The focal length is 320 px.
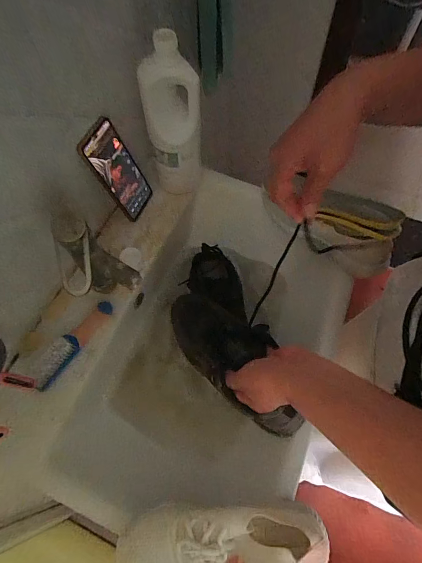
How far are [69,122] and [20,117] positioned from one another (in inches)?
3.14

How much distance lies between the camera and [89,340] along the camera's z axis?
522 mm

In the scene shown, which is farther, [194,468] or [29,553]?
[29,553]

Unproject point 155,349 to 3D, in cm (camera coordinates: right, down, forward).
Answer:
(-10.8, 13.2, 62.3)

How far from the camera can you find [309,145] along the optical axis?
304 millimetres

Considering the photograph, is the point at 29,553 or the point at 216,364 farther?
the point at 29,553

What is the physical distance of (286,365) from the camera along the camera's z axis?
350 millimetres

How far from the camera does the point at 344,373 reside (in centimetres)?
32.2

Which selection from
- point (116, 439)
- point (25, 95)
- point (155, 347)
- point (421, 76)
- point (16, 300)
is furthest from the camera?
point (155, 347)

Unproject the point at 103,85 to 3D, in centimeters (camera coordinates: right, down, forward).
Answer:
(-16.2, -29.5, 48.8)

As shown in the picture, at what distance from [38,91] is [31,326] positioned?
1.116 feet

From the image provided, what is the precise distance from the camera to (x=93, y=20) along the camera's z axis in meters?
0.457

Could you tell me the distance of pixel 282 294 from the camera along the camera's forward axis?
586 millimetres

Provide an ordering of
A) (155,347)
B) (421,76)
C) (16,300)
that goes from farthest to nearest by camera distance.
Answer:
1. (155,347)
2. (16,300)
3. (421,76)

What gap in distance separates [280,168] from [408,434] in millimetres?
260

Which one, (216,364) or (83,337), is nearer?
(216,364)

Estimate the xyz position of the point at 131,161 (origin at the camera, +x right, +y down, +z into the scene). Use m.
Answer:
(-0.140, -0.213, 0.572)

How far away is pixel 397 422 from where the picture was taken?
267 millimetres

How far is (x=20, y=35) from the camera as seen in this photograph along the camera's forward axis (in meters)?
0.363

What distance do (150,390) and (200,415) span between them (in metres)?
0.103

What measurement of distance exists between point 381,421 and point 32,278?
48.2 cm

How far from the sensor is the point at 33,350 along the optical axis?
0.523m

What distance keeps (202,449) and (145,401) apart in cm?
13.1
